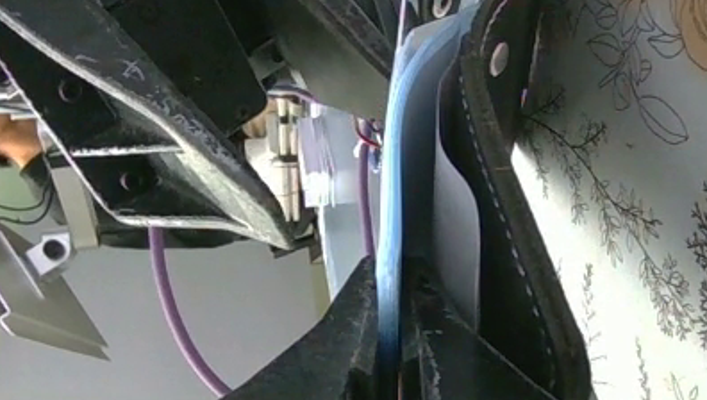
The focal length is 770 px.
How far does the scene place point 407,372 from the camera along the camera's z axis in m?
0.093

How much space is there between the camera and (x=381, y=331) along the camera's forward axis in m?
0.104

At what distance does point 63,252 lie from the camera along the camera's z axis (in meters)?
0.976

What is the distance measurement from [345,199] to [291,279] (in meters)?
1.184

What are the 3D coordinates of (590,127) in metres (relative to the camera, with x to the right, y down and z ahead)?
(0.063, -0.019, 0.201)

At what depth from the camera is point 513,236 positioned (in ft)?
0.389

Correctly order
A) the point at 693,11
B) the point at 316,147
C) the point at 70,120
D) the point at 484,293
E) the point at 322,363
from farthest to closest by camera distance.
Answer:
1. the point at 316,147
2. the point at 70,120
3. the point at 693,11
4. the point at 484,293
5. the point at 322,363

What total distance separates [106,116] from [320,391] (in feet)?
0.512

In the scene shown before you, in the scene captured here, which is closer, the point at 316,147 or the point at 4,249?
the point at 316,147

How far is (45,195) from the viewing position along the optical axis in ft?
3.050

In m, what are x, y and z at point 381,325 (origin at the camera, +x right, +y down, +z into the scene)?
(0.004, 0.017, 0.105)

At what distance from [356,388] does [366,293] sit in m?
0.036

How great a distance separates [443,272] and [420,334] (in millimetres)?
31

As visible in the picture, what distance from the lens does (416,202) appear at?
13.1 centimetres

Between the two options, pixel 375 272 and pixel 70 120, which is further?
pixel 70 120

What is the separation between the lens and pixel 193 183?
201 mm

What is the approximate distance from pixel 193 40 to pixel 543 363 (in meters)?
0.157

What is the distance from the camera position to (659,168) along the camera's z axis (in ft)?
0.553

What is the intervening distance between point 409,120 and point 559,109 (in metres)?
0.102

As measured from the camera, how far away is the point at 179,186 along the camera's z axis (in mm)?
214

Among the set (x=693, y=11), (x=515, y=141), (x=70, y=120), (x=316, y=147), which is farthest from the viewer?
(x=316, y=147)

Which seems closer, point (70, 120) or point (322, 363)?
point (322, 363)

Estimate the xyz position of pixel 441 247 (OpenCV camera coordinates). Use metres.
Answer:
(0.015, 0.008, 0.130)
